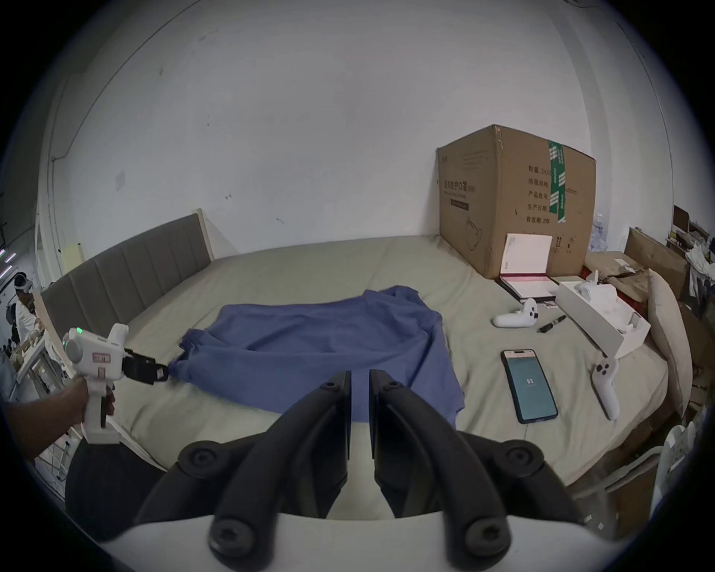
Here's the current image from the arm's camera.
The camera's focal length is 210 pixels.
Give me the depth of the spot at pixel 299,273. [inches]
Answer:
31.2
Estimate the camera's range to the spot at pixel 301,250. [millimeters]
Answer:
1085
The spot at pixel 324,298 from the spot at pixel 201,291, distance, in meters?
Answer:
0.612
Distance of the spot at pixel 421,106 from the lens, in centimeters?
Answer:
82.3
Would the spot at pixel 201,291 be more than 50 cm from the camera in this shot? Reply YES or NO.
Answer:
YES.
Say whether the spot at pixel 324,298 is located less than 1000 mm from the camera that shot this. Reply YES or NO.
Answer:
YES.
